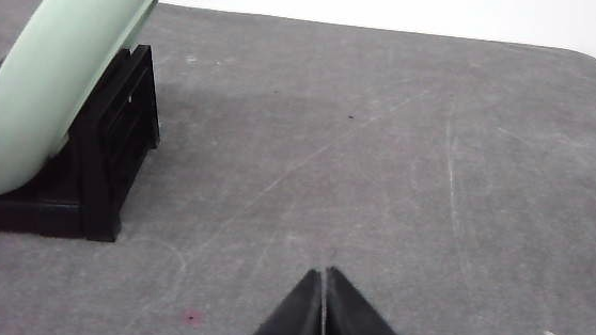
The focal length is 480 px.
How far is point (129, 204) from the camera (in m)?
0.314
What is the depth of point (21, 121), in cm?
20.5
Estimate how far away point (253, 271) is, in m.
0.277
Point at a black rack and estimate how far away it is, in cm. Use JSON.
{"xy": [74, 200], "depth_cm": 27.4}
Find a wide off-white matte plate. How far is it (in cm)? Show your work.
Location: (93, 16)
Endpoints: (27, 24), (101, 75)
Size in pixels = √((101 − 27)² + (75 − 24)²) = 90 px
Actual size ≈ 4.0 cm
Distance = focal length × actual size / size in pixels = 480 × 4.0 / 90 = 21.3 cm
